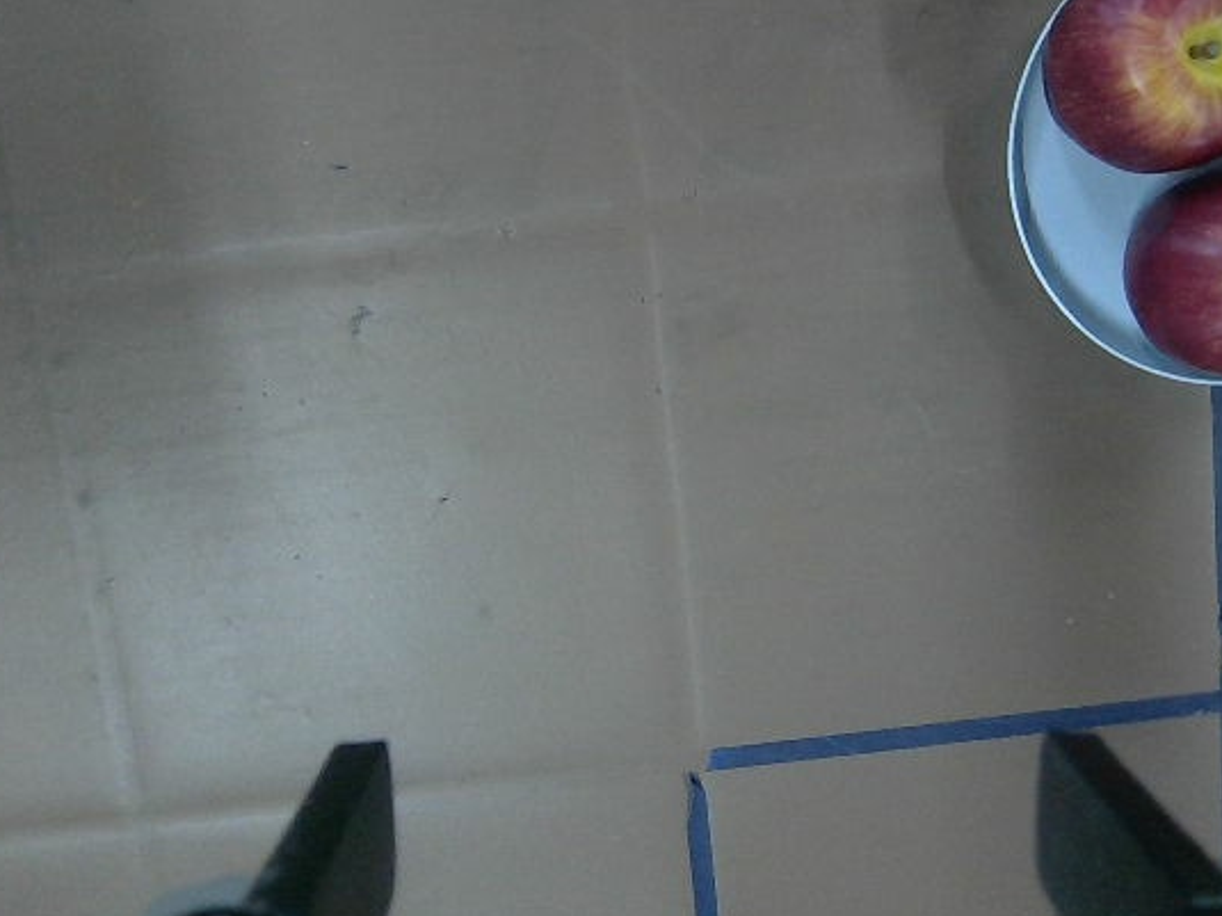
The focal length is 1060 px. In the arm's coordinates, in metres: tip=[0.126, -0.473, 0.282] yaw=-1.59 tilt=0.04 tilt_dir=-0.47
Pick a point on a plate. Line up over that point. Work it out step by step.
Plate: at (1074, 206)
Going straight down, the gripper lands at: (655, 473)
Error right in the image ≈ 0.168 m
Error up in the image ≈ 0.105 m
Image right, in the arm's axes = (cos(yaw), sin(yaw)) = (cos(-1.59), sin(-1.59)) = (-0.019, -1.000)
Image up, in the arm's axes = (-sin(yaw), cos(yaw)) = (1.000, -0.019)
Move = error right * image right + error up * image up = 0.168 * (-0.019, -1.000) + 0.105 * (1.000, -0.019) = (0.102, -0.170) m
Target = tip + move = (0.126, -0.473) + (0.102, -0.170) = (0.228, -0.643) m
Distance to move = sqrt(0.102^2 + (-0.170)^2) = 0.198 m
Lined up to begin with (within 0.02 m)? 0.198 >= 0.02, so no
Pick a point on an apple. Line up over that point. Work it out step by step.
Apple: at (1170, 46)
Going straight down, the gripper lands at: (655, 473)
Error right in the image ≈ 0.172 m
Error up in the image ≈ 0.151 m
Image right, in the arm's axes = (cos(yaw), sin(yaw)) = (cos(-1.59), sin(-1.59)) = (-0.019, -1.000)
Image up, in the arm's axes = (-sin(yaw), cos(yaw)) = (1.000, -0.019)
Move = error right * image right + error up * image up = 0.172 * (-0.019, -1.000) + 0.151 * (1.000, -0.019) = (0.148, -0.175) m
Target = tip + move = (0.126, -0.473) + (0.148, -0.175) = (0.274, -0.648) m
Distance to move = sqrt(0.148^2 + (-0.175)^2) = 0.229 m
Lined up to begin with (within 0.02 m)? 0.229 >= 0.02, so no
